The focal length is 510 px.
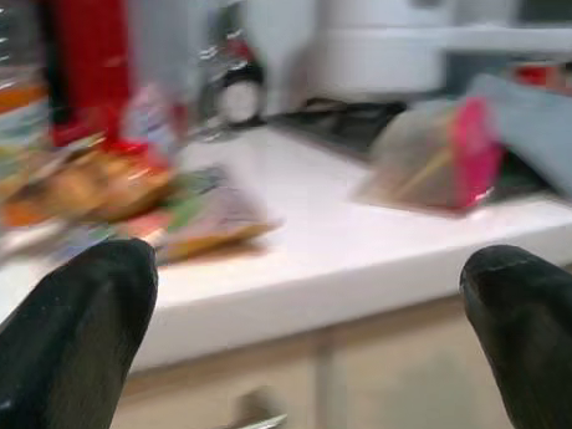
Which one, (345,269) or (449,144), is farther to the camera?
(449,144)

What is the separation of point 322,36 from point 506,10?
331 millimetres

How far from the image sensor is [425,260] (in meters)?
0.32

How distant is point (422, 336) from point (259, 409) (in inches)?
4.97

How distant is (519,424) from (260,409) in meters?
0.24

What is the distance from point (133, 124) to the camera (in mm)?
302

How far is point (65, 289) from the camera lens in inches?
2.81

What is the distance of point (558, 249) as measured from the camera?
38.0cm

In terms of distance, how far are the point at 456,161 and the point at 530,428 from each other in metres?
0.31

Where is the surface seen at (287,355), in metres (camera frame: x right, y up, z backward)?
(0.001, -0.085, -0.307)

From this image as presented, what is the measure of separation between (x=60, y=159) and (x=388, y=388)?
0.865ft

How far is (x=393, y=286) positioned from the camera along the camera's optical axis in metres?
0.32

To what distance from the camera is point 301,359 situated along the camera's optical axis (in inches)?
12.37

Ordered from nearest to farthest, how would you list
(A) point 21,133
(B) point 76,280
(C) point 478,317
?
1. (B) point 76,280
2. (C) point 478,317
3. (A) point 21,133

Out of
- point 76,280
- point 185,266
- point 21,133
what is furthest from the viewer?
point 21,133

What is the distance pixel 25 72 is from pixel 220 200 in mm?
157

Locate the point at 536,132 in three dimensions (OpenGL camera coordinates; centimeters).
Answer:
(22.4, 7.4, -45.5)

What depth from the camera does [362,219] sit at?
365mm

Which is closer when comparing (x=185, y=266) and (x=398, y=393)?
(x=185, y=266)

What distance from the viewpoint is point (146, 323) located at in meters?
0.10

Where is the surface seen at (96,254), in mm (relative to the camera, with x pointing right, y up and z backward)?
(-32, -7, -84)

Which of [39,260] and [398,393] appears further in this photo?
[398,393]

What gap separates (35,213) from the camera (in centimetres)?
27.4
